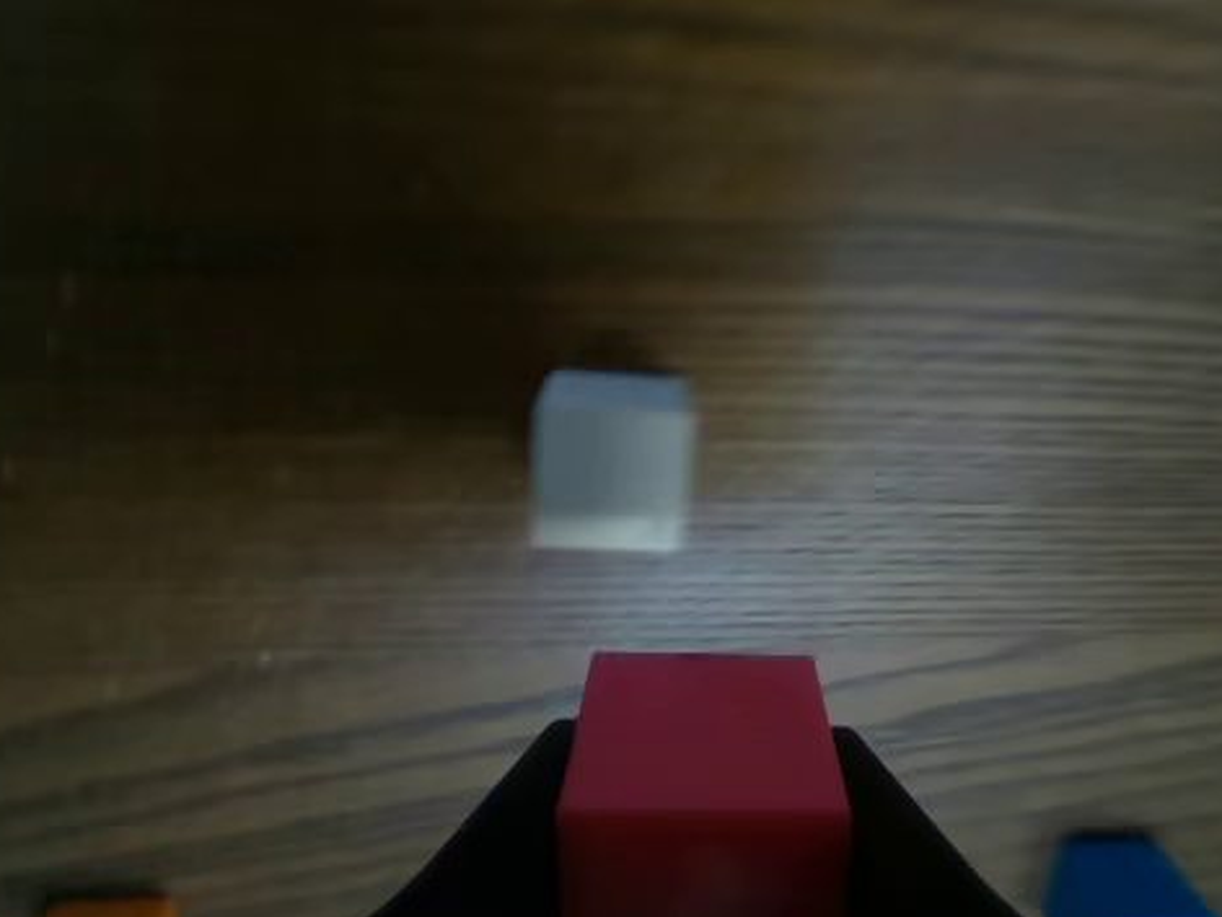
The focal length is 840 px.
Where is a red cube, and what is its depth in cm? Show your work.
Pixel: (700, 817)
Edge pixels: (563, 791), (845, 791)
Size in the image = 845 − 563 = 282 px
Actual size ≈ 2.6 cm
Depth = focal length × actual size ÷ size in the image = 840 × 2.6 ÷ 282 = 7.7 cm
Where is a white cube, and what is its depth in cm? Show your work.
Pixel: (614, 428)
Edge pixels: (614, 374), (614, 550)
Size in the image = 550 − 374 = 176 px
Actual size ≈ 3.3 cm
Depth = focal length × actual size ÷ size in the image = 840 × 3.3 ÷ 176 = 15.8 cm
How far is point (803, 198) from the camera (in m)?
0.16
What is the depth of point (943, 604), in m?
0.18
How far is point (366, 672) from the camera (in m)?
0.18
